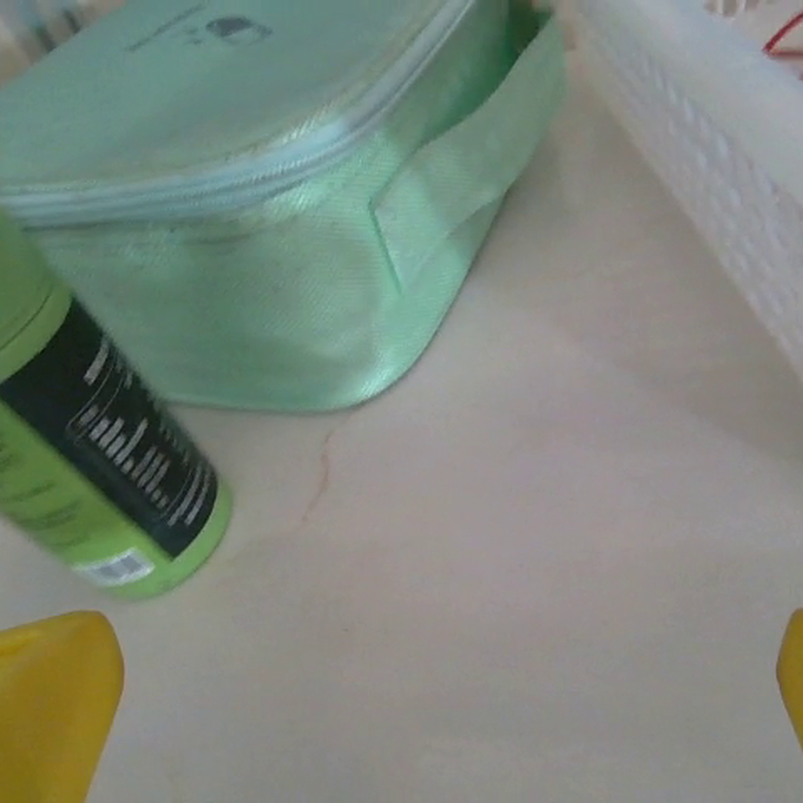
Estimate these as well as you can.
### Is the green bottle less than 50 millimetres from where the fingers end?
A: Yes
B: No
B

